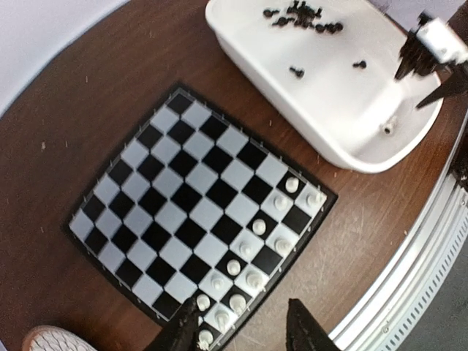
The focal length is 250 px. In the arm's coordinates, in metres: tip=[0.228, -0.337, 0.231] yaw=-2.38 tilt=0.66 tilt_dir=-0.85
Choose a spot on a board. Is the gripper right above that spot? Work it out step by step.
Board: pixel (178, 206)
Where the gripper would land: (237, 266)
Offset right in the picture ≈ -0.075 m
Offset up in the picture ≈ 0.072 m
Picture right, in the arm's axes = (cos(yaw), sin(yaw)) = (cos(-2.38), sin(-2.38)) = (-0.724, -0.690)
Picture up, in the arm's axes = (-sin(yaw), cos(yaw)) = (0.690, -0.724)
Move = offset right × picture right + offset up × picture up = -0.075 × (-0.724, -0.690) + 0.072 × (0.690, -0.724) = (0.104, 0.000) m
Target = tip + move = (0.228, -0.337) + (0.104, 0.000) = (0.332, -0.337) m
Length of the move = √(0.104² + 0.000²) = 0.104 m
Lined up (within 0.02 m)? 0.104 ≥ 0.02, so no
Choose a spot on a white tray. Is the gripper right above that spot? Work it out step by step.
White tray: pixel (341, 106)
Where the gripper would land: (237, 266)
Offset right in the picture ≈ 0.161 m
Offset up in the picture ≈ 0.232 m
Picture right, in the arm's axes = (cos(yaw), sin(yaw)) = (cos(-2.38), sin(-2.38)) = (-0.724, -0.690)
Picture up, in the arm's axes = (-sin(yaw), cos(yaw)) = (0.690, -0.724)
Move = offset right × picture right + offset up × picture up = 0.161 × (-0.724, -0.690) + 0.232 × (0.690, -0.724) = (0.044, -0.279) m
Target = tip + move = (0.228, -0.337) + (0.044, -0.279) = (0.272, -0.616) m
Length of the move = √(0.044² + (-0.279)²) = 0.282 m
Lined up (within 0.02 m)? 0.282 ≥ 0.02, so no
